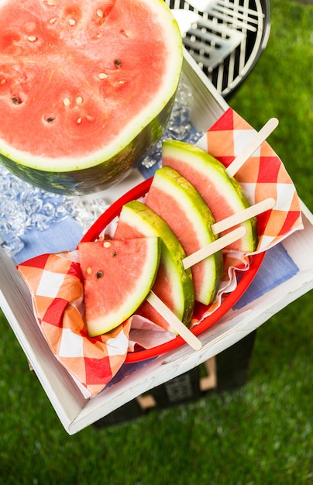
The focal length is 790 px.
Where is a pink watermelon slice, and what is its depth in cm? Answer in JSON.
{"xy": [188, 227], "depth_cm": 75.6}
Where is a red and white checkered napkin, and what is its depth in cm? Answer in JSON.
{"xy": [69, 285], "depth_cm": 75.1}
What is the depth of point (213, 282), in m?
0.75
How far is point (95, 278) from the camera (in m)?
0.76
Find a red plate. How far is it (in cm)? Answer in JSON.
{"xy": [199, 309], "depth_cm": 77.9}
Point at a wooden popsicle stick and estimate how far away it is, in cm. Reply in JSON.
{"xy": [243, 215], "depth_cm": 74.4}
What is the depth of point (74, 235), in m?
0.84
